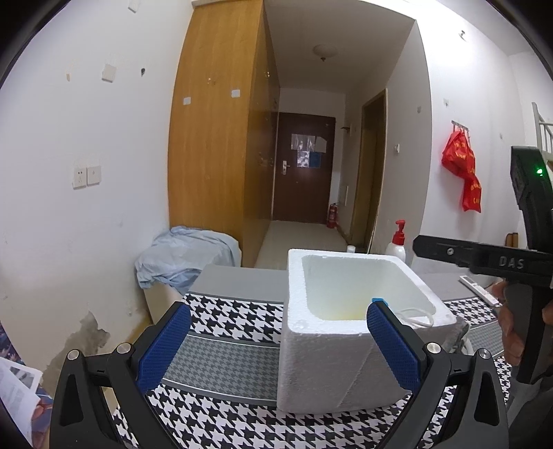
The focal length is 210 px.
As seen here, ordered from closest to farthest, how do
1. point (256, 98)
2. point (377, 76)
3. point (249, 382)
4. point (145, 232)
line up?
point (249, 382), point (145, 232), point (256, 98), point (377, 76)

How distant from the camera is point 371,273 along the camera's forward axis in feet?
0.991

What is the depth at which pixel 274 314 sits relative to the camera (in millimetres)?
414

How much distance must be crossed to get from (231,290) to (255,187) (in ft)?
4.973

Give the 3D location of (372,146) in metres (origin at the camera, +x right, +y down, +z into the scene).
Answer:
(1.258, -1.262, 2.451)

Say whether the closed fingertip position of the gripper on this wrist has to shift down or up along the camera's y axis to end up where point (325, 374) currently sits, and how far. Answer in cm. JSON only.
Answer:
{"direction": "down", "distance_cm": 9.1}

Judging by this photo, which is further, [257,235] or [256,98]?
[257,235]

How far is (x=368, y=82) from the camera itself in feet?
6.766

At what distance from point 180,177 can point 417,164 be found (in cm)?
177.5

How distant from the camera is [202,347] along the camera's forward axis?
30.9 cm

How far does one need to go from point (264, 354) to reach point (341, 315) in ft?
0.469

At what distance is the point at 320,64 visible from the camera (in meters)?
2.135

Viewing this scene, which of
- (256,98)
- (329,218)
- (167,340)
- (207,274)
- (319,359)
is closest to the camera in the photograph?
(167,340)

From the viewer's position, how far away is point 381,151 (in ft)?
6.514

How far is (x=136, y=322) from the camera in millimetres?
1067

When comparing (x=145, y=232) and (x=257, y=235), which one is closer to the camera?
(x=145, y=232)

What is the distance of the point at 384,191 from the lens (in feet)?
6.340

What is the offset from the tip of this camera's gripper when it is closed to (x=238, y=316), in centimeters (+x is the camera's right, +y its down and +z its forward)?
(-7.8, 11.6, 27.0)

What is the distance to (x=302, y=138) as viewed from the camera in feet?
11.587

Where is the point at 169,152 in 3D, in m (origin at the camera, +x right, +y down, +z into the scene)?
(-0.791, -0.640, 1.313)

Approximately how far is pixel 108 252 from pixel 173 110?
107.3 cm

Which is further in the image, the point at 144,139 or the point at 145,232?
the point at 145,232

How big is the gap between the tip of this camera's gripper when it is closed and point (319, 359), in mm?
82

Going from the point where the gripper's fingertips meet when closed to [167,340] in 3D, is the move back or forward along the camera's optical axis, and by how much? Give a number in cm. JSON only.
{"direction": "back", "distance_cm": 5.1}

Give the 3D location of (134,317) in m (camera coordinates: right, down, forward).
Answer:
(-0.902, 0.485, 1.053)

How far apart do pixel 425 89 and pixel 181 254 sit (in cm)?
208.2

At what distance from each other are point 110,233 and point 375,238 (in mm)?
2289
